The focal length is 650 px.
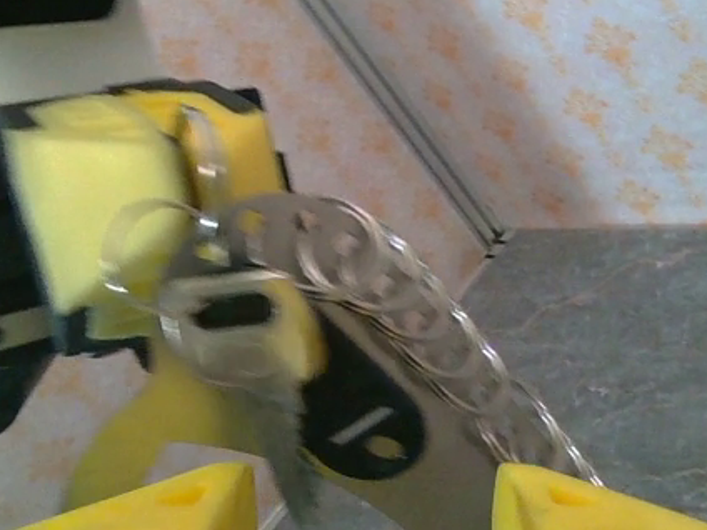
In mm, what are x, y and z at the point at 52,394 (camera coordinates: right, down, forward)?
(-339, 146, 748)

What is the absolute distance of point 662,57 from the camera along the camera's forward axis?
1.844ft

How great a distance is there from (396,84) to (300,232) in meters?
0.813

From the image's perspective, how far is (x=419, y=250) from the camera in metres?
0.953

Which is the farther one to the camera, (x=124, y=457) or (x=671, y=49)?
(x=671, y=49)

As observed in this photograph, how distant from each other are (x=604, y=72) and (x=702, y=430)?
1.120ft

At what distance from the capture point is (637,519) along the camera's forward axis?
0.072m

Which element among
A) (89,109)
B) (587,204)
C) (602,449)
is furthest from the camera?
(587,204)

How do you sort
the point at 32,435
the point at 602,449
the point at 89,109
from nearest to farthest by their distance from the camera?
the point at 89,109, the point at 602,449, the point at 32,435

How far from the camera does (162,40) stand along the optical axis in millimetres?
776

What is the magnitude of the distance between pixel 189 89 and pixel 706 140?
0.572m

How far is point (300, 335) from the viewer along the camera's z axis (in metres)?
0.109

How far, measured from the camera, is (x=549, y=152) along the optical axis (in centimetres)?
77.1

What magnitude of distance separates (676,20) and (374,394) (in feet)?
1.775

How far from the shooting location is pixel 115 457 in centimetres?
12.3

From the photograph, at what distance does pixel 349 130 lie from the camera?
35.05 inches

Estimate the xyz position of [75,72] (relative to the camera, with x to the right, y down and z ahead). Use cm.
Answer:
(-7.6, -5.3, 17.8)

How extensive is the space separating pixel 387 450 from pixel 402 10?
73.2 cm

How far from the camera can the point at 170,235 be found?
0.113 m

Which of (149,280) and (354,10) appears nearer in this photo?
(149,280)

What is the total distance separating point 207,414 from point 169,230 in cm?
3.4

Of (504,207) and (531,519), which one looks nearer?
(531,519)

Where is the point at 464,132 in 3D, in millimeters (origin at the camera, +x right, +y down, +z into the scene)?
(149, -178, 867)
